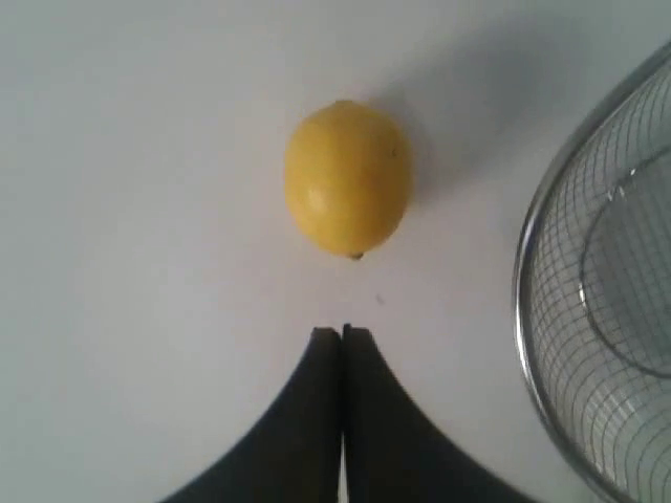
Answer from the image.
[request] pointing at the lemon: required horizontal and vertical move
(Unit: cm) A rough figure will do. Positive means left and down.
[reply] [0, -2]
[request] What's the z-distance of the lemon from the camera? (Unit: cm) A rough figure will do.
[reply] 21
